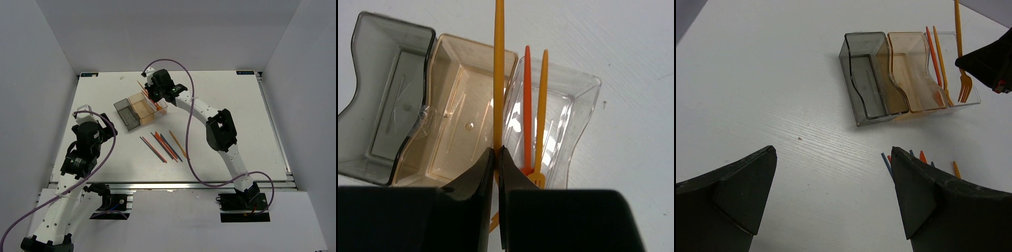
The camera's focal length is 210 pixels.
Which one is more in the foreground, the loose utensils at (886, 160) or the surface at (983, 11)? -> The loose utensils at (886, 160).
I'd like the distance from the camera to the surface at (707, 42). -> 14.3 inches.
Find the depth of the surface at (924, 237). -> 3.5 inches.
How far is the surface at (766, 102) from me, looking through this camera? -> 14.2 inches.
